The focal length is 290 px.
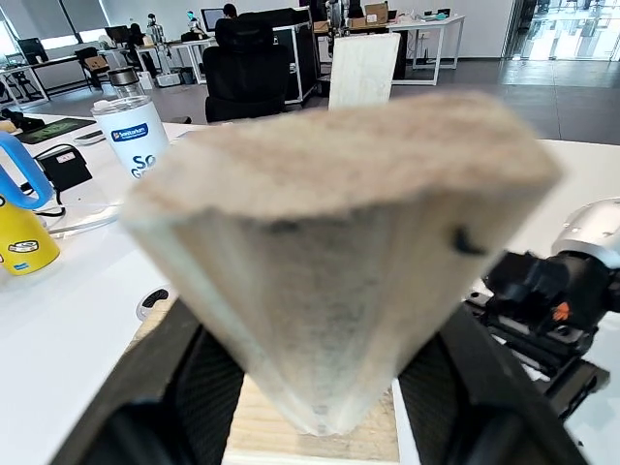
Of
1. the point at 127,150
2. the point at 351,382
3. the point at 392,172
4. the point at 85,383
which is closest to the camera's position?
the point at 392,172

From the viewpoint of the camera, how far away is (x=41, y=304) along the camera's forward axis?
309mm

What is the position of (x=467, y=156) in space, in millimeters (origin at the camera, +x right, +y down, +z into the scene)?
(22, -14, 43)

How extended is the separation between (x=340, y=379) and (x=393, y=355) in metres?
0.015

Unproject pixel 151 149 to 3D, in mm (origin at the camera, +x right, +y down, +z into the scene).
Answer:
(-253, -160, 451)

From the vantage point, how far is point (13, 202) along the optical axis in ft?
1.051

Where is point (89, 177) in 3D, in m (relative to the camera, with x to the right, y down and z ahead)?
(-0.400, -0.134, 0.518)

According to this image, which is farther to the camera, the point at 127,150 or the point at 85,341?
the point at 127,150

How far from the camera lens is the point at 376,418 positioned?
119 mm

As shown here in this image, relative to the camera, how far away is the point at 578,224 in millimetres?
209

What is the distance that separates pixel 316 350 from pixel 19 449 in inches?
11.15

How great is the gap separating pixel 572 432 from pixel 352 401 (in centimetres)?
20.4

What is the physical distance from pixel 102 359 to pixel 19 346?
0.092 m

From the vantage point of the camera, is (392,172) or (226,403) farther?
(226,403)

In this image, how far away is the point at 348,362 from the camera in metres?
0.063

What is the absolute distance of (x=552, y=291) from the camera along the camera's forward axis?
17.1 cm

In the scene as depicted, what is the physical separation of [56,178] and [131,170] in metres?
0.134

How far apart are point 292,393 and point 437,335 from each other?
4.1 cm

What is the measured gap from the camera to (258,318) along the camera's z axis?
5.5 cm

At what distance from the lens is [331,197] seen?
41mm

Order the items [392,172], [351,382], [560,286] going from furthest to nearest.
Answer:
[560,286], [351,382], [392,172]

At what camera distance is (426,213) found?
4.0 centimetres

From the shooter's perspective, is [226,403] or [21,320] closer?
[226,403]
